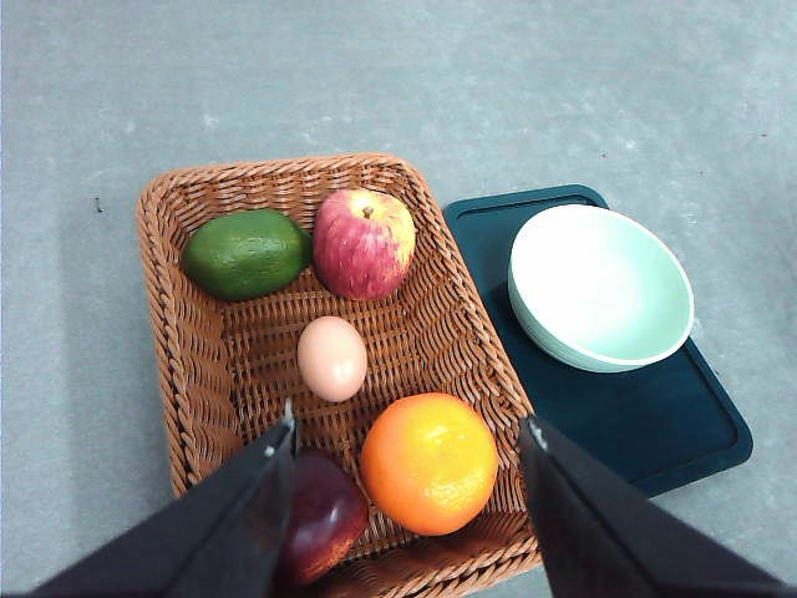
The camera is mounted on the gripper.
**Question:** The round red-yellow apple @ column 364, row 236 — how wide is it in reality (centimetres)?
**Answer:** 6.6 cm

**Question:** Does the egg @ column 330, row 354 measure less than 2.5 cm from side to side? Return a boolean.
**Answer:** false

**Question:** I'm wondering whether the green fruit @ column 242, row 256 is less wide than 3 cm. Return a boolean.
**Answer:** false

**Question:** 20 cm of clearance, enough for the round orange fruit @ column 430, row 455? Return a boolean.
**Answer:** true

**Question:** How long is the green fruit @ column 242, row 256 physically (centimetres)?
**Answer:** 8.2 cm

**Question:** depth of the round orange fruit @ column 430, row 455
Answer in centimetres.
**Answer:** 30.3 cm

